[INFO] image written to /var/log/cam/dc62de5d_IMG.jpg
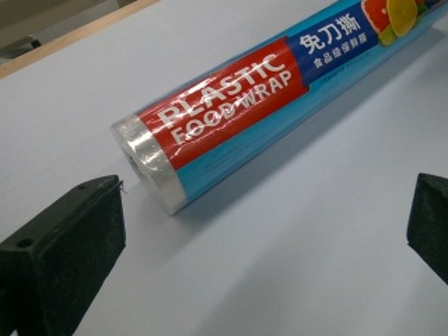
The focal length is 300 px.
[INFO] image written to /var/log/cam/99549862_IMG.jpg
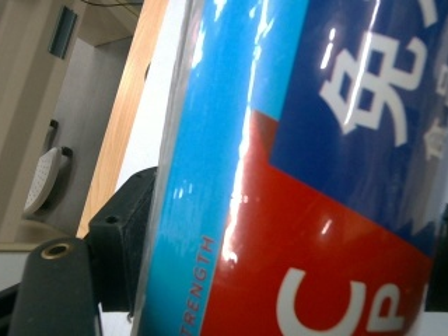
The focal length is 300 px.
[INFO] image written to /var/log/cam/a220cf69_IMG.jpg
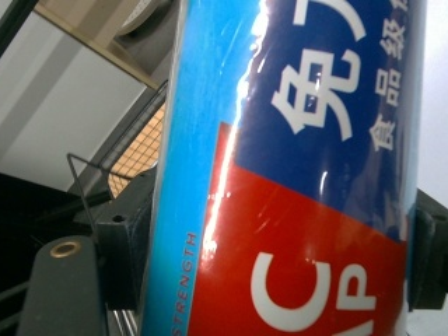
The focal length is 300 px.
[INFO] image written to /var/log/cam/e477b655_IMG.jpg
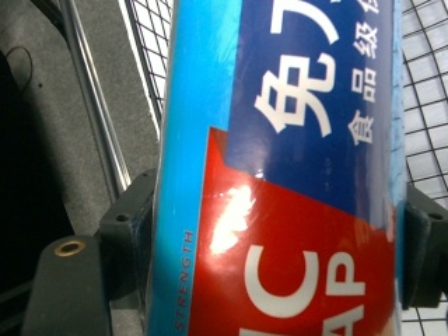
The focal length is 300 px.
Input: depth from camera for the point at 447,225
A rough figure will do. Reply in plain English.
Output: The point at 447,225 is at a depth of 69 millimetres.
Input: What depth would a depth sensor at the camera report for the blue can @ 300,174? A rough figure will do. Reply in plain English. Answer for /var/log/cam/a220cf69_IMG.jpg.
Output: Measured from the camera, the blue can @ 300,174 is 56 millimetres away.
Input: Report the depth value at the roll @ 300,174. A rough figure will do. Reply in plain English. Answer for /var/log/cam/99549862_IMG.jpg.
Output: The camera sees the roll @ 300,174 at a depth of 54 millimetres.
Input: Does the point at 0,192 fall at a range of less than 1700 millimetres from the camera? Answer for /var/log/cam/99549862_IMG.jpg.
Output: yes
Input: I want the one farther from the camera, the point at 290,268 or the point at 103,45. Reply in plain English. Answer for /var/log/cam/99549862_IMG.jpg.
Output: Of the point at 290,268 and the point at 103,45, the one sitting further away is the point at 103,45.
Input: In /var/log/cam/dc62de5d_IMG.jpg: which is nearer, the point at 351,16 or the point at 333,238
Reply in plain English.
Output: Between the point at 351,16 and the point at 333,238, the one closer to the camera is the point at 333,238.
